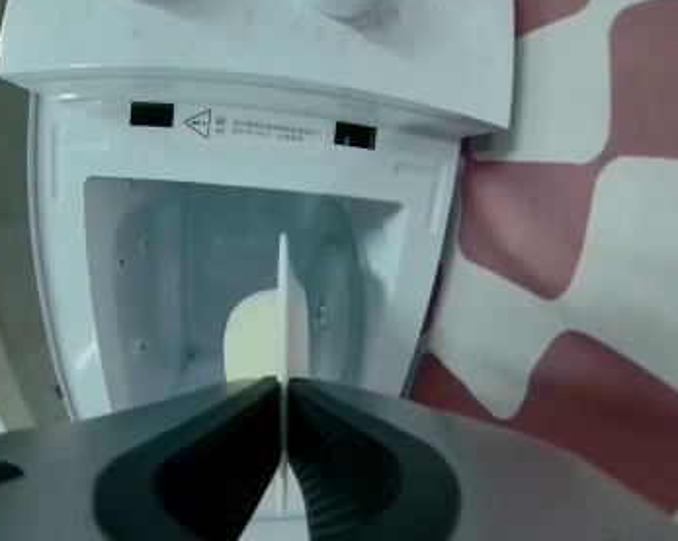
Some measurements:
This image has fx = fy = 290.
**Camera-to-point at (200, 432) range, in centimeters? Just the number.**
6.6

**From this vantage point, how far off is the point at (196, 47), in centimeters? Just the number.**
8.2

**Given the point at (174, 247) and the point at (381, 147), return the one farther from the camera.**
point at (174, 247)

